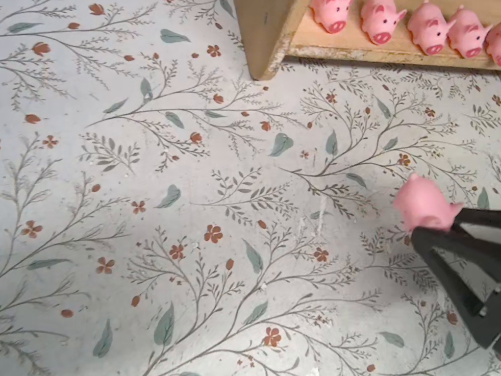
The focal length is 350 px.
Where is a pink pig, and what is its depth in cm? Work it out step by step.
Pixel: (382, 17)
Opposite edges: (365, 3), (394, 30)
Size in pixels = √((394 - 365)² + (30 - 3)²) = 40 px
Real size ≈ 3.8 cm
Distance from the camera = focal length · real size / size in pixels = 350 · 3.8 / 40 = 33.2 cm
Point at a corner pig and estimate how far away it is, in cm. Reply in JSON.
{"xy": [467, 34], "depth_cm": 35.6}
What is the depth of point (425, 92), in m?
0.444
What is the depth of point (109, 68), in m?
0.340
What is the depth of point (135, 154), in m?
0.314
